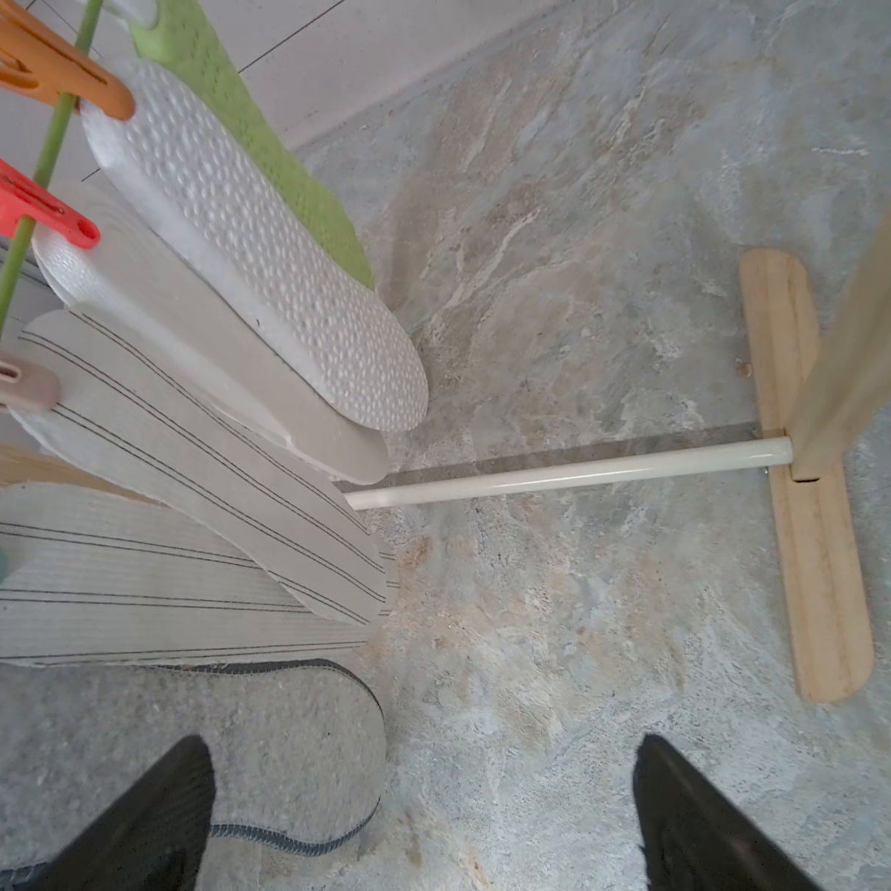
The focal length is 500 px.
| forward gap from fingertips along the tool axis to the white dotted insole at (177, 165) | 15.4 centimetres |
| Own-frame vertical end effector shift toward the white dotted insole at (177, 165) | up |
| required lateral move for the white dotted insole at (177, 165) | left |
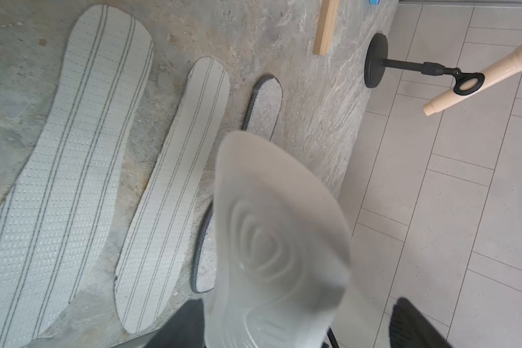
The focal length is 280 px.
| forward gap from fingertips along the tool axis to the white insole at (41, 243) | 7.8 centimetres |
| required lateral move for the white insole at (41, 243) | left |
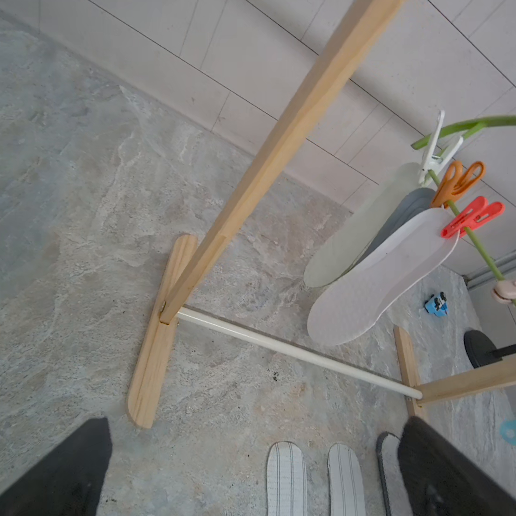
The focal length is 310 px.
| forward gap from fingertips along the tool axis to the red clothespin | 18.7 centimetres |
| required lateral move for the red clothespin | right |
